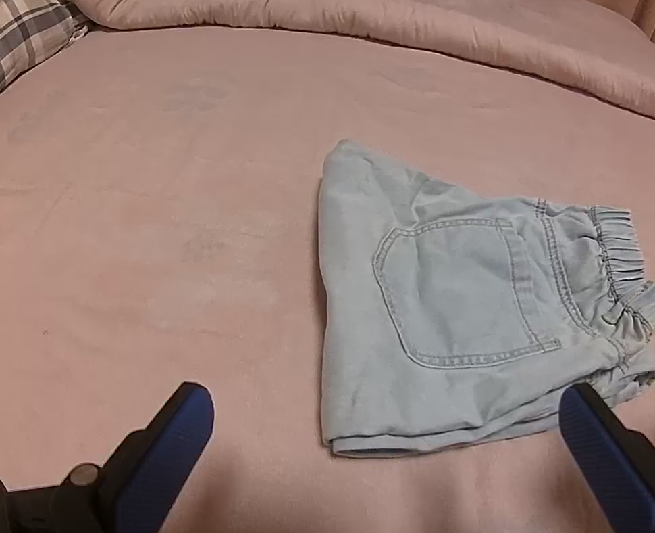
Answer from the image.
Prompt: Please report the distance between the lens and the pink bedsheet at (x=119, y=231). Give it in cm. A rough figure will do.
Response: ~28 cm

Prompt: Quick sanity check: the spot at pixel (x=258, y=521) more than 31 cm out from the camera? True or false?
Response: false

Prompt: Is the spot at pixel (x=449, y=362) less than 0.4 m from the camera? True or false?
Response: true

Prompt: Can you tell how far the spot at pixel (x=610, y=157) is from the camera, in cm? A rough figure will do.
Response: ~43 cm

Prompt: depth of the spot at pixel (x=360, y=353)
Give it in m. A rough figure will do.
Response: ~0.21 m

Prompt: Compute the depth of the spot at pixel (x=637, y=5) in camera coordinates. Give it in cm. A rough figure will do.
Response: ~99 cm

